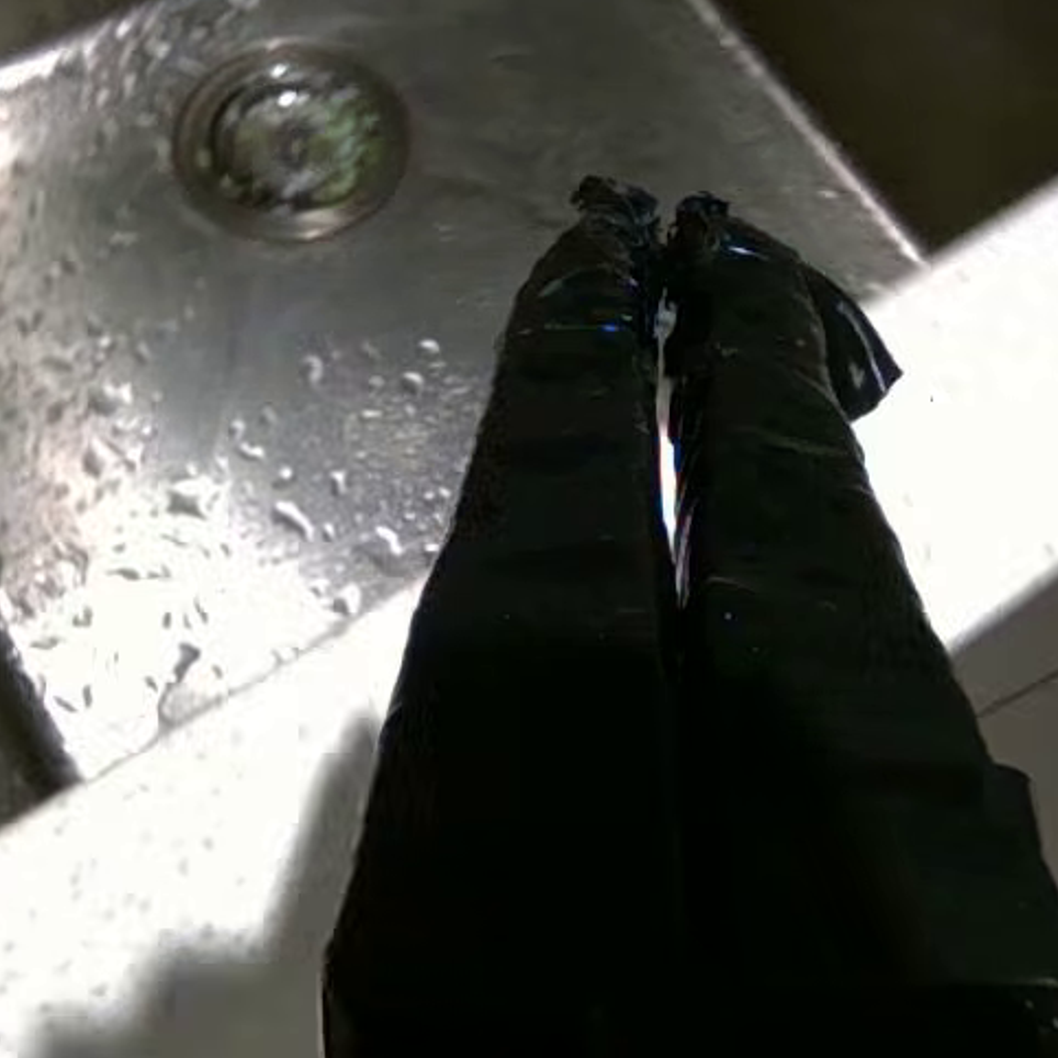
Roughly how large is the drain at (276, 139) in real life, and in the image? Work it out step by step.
Real size ≈ 11.3 cm
Edge pixels: (178, 118), (401, 167)
Size in pixels = sqrt((401 - 178)^2 + (167 - 118)^2) = 228 px
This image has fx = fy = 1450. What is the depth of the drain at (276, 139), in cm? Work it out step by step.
Depth = focal length * real size / size in pixels = 1450 * 11.3 / 228 = 71.9 cm
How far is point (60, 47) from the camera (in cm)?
72.4
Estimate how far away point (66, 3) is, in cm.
71.0
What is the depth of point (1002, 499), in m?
0.432
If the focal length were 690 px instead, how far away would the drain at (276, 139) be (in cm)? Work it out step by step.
Depth = focal length * real size / size in pixels = 690 * 11.3 / 228 = 34.2 cm
